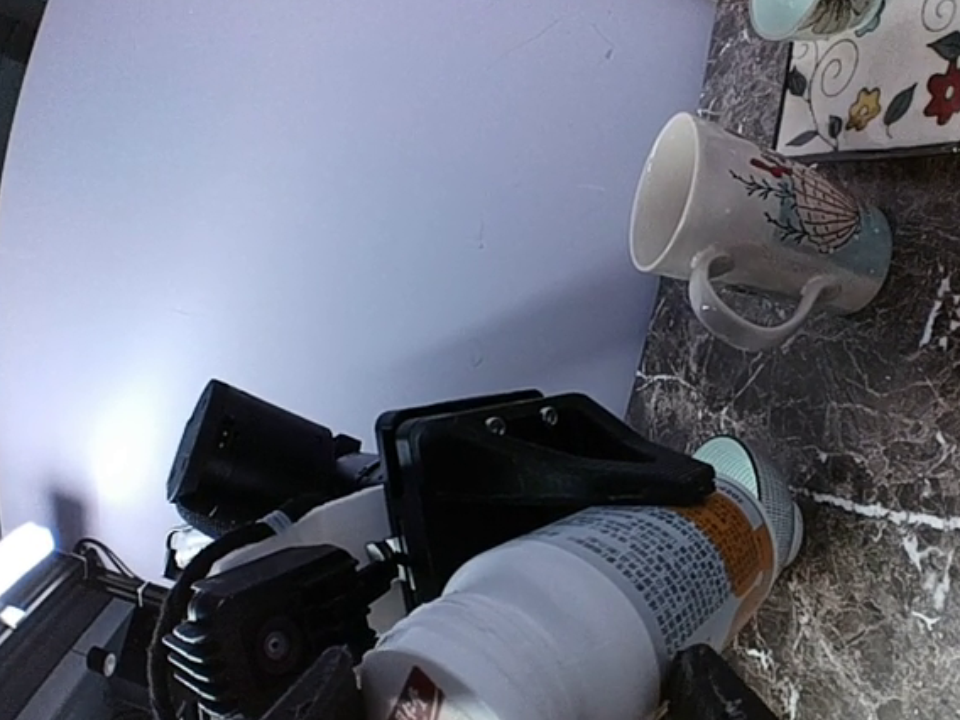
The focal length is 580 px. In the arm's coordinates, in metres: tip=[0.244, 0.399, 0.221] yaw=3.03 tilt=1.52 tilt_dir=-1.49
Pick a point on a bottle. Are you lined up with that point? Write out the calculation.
Bottle: pixel (617, 610)
Going straight down, the gripper lands: right of the picture
Error right in the picture: about 0.017 m (as if seen from straight overhead; perspective puts the point's pixel left of the landing spot)
Error up in the picture: about 0.006 m
Picture right, in the arm's axes = (cos(yaw), sin(yaw)) = (cos(3.03), sin(3.03)) = (-0.994, 0.111)
Picture up, in the arm's axes = (-sin(yaw), cos(yaw)) = (-0.111, -0.994)
Move = error right * picture right + error up * picture up = 0.017 * (-0.994, 0.111) + 0.006 * (-0.111, -0.994) = (-0.018, -0.004) m
Target = tip + move = (0.244, 0.399) + (-0.018, -0.004) = (0.226, 0.395) m
Length of the move = sqrt((-0.018)^2 + (-0.004)^2) = 0.018 m
Lined up (within 0.02 m)? 0.018 < 0.02, so yes
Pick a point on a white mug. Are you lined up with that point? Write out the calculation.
White mug: pixel (752, 230)
Going straight down, the gripper lands: right of the picture
Error right in the picture: about 0.030 m (as if seen from straight overhead; perspective puts the point's pixel left of the landing spot)
Error up in the picture: about 0.213 m
Picture right, in the arm's axes = (cos(yaw), sin(yaw)) = (cos(3.03), sin(3.03)) = (-0.994, 0.111)
Picture up, in the arm's axes = (-sin(yaw), cos(yaw)) = (-0.111, -0.994)
Move = error right * picture right + error up * picture up = 0.030 * (-0.994, 0.111) + 0.213 * (-0.111, -0.994) = (-0.053, -0.208) m
Target = tip + move = (0.244, 0.399) + (-0.053, -0.208) = (0.191, 0.191) m
Length of the move = sqrt((-0.053)^2 + (-0.208)^2) = 0.215 m
Lined up (within 0.02 m)? 0.215 >= 0.02, so no
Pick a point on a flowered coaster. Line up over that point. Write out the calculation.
Flowered coaster: pixel (879, 60)
Going straight down, the gripper lands: right of the picture
Error right in the picture: about 0.152 m (as if seen from straight overhead; perspective puts the point's pixel left of the landing spot)
Error up in the picture: about 0.309 m
Picture right, in the arm's axes = (cos(yaw), sin(yaw)) = (cos(3.03), sin(3.03)) = (-0.994, 0.111)
Picture up, in the arm's axes = (-sin(yaw), cos(yaw)) = (-0.111, -0.994)
Move = error right * picture right + error up * picture up = 0.152 * (-0.994, 0.111) + 0.309 * (-0.111, -0.994) = (-0.185, -0.290) m
Target = tip + move = (0.244, 0.399) + (-0.185, -0.290) = (0.059, 0.109) m
Length of the move = sqrt((-0.185)^2 + (-0.290)^2) = 0.344 m
Lined up already (within 0.02 m)? 0.344 >= 0.02, so no
